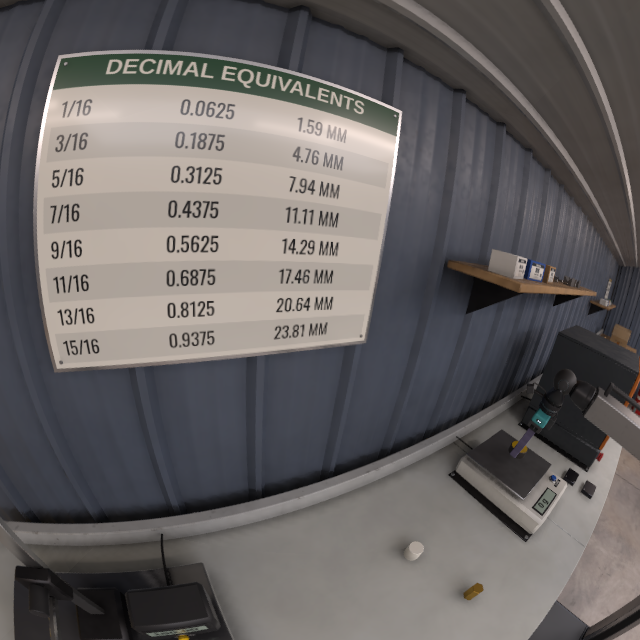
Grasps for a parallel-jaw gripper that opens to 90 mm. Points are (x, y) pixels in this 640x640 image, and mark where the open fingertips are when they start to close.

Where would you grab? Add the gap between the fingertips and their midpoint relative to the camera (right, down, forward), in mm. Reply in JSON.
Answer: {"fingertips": [[402, 547], [421, 559]], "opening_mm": 59, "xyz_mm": [226, 574, 551]}

